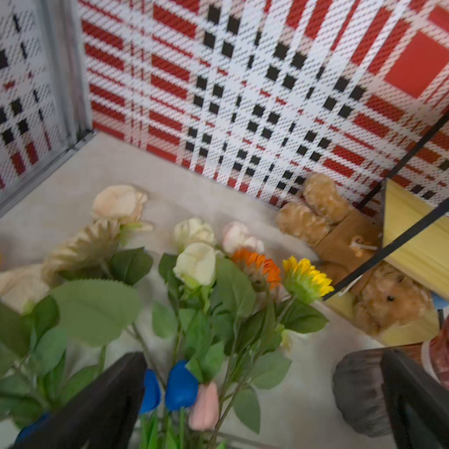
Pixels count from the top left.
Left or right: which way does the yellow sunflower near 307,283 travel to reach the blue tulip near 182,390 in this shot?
left
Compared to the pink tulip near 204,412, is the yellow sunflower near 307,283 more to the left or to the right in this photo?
right
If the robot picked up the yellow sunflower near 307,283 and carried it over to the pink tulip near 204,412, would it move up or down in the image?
down
